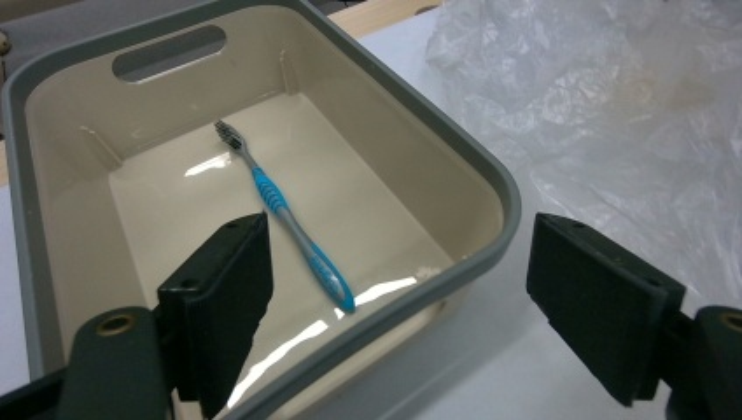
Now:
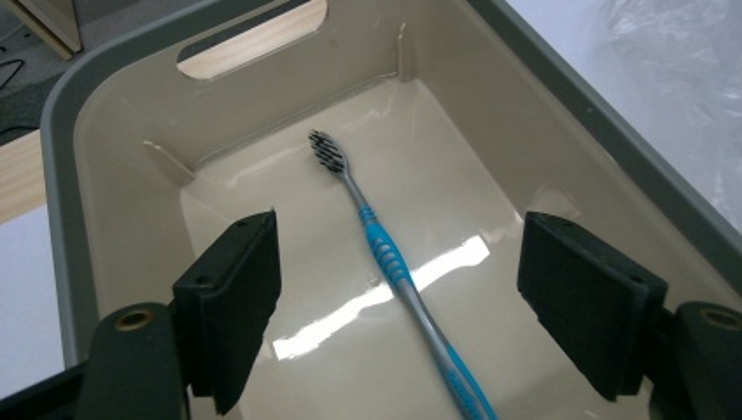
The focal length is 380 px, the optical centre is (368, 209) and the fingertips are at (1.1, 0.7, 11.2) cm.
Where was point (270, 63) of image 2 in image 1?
[185, 74]
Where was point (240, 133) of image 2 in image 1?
[161, 130]
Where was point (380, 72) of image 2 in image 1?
[271, 88]
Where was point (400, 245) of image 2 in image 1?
[282, 191]
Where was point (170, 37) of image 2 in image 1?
[107, 47]
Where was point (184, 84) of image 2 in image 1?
[117, 85]
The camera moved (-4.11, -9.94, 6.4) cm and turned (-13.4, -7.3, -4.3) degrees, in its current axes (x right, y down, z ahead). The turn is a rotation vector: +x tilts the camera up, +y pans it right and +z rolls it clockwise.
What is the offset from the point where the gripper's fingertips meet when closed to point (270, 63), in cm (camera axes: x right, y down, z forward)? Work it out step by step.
Match in image 1: (185, 74)
Lens distortion: small
Corrected for the turn = (185, 74) rotated by (13.4, 7.3, 4.3) degrees = (238, -40)
Disparity in y = -40 - 63 = -103 px
Pixels from centre = -40 - 209 = -249 px
Depth = (focal length * move down - pixels from centre * move ahead) / disparity = (380 * (-9.94) - (-249) * 6.4) / (-103) = (-3777.2 - (-1593.6)) / (-103) = -2183.6 / (-103) = 21.2 cm
Right of the camera = (x - centre x) * depth / focal length = (270 - 368) * 21.2 / 380 = -5.5 cm
Down from the camera = (y - centre y) * depth / focal length = (63 - 209) * 21.2 / 380 = -8.1 cm
From the fingertips = (right, down, depth) - fingertips = (-5.5, -8.1, 21.2) - (1.1, 0.7, 11.2) = (-6.6, -8.8, 10.0) cm
Between the fingers? no
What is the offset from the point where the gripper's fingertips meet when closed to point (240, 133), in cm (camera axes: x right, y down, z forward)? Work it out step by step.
Match in image 1: (161, 130)
Lens distortion: small
Corrected for the turn = (161, 130) rotated by (13.4, 7.3, 4.3) degrees = (216, 24)
Disparity in y = 24 - 133 = -109 px
Pixels from centre = 24 - 209 = -185 px
Depth = (focal length * move down - pixels from centre * move ahead) / disparity = (380 * (-9.94) - (-185) * 6.4) / (-109) = (-3777.2 - (-1184)) / (-109) = -2593.2 / (-109) = 23.8 cm
Right of the camera = (x - centre x) * depth / focal length = (240 - 368) * 23.8 / 380 = -8.0 cm
Down from the camera = (y - centre y) * depth / focal length = (133 - 209) * 23.8 / 380 = -4.8 cm
From the fingertips = (right, down, depth) - fingertips = (-8.0, -4.8, 23.8) - (1.1, 0.7, 11.2) = (-9.1, -5.5, 12.6) cm
Between the fingers? no
